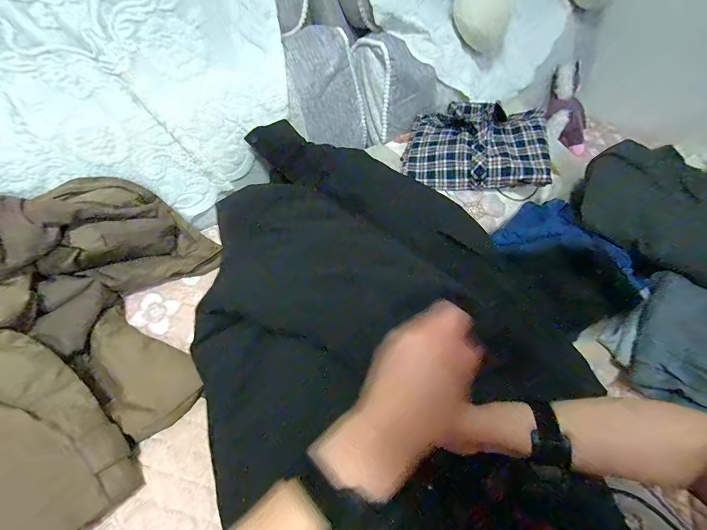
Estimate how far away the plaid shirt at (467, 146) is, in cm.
69.9
